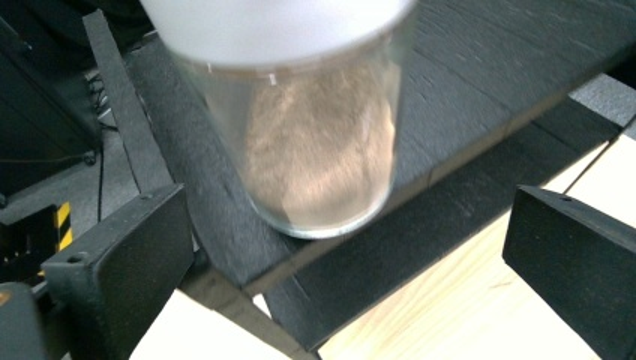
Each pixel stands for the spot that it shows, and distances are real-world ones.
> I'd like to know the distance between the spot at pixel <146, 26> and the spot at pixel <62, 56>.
Straight-line distance, the spot at pixel <146, 26> to the spot at pixel <62, 56>: 0.479 meters.
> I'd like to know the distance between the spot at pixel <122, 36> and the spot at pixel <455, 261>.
Straight-line distance, the spot at pixel <122, 36> to the spot at pixel <455, 261>: 2.204 meters.
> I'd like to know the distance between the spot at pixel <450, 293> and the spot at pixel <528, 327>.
Straight-line distance, the spot at pixel <450, 293> to the spot at pixel <528, 327>: 0.107 meters.
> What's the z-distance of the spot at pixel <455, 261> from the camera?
The estimated depth of the spot at pixel <455, 261> from the camera is 0.509 meters.
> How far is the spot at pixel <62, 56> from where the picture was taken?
The distance between the lens and the spot at pixel <62, 56> is 1.743 meters.
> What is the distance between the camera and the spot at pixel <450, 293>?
Looking through the camera, the spot at pixel <450, 293> is about 0.484 meters away.
